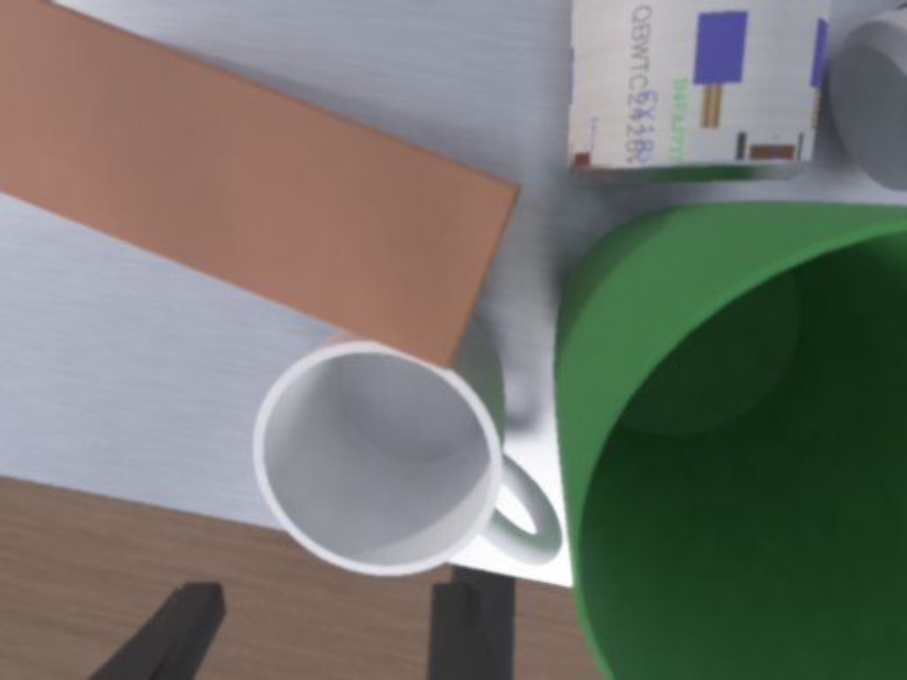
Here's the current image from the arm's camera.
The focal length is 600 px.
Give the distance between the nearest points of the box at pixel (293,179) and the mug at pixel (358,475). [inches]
0.2

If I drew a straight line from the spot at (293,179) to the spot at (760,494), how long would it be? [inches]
6.4

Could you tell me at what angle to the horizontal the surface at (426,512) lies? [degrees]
89

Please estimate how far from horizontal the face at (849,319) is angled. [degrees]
87

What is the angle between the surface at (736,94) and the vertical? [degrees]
84

